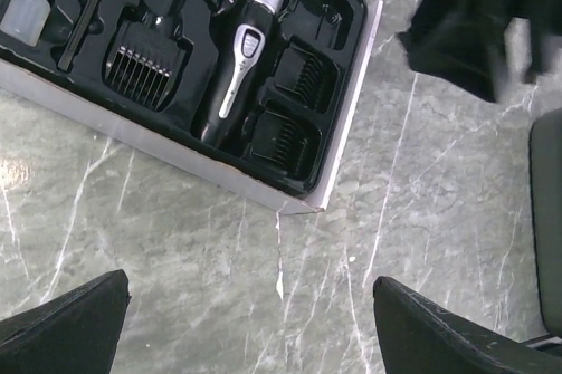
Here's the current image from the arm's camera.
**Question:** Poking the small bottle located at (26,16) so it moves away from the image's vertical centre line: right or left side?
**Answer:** right

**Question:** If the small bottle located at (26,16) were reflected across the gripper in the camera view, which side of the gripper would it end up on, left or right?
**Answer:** right

